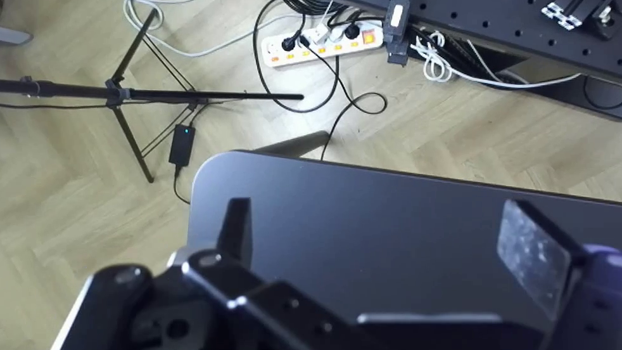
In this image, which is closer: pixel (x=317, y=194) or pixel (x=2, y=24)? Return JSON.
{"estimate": "pixel (x=317, y=194)"}
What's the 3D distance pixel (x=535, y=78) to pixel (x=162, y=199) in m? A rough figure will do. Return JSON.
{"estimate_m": 1.4}
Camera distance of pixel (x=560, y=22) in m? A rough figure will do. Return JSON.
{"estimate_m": 0.5}
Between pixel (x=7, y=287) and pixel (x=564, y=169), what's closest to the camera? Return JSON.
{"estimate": "pixel (x=564, y=169)"}
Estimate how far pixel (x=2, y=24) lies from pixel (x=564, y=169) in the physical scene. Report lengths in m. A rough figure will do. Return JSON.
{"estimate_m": 2.3}
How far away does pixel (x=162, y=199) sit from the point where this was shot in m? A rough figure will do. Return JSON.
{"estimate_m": 1.8}
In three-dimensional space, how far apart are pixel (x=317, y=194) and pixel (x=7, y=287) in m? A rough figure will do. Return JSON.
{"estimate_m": 2.1}
